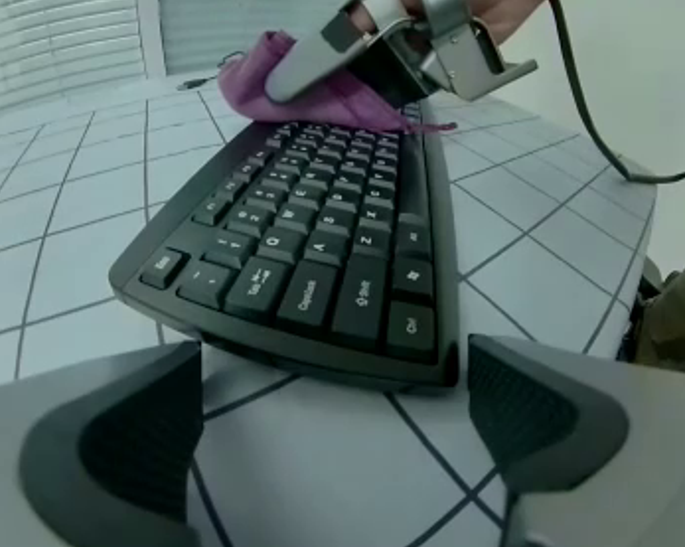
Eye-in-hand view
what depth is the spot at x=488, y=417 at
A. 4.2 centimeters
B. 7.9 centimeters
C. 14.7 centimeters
B
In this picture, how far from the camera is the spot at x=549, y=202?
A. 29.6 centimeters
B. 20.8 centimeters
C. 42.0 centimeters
B
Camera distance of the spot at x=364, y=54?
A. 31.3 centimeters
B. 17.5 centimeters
B
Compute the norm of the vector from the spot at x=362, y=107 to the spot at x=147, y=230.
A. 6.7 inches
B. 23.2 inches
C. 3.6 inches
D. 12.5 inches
A
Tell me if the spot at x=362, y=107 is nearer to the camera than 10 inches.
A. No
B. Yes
B
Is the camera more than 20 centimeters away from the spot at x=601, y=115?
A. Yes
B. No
A
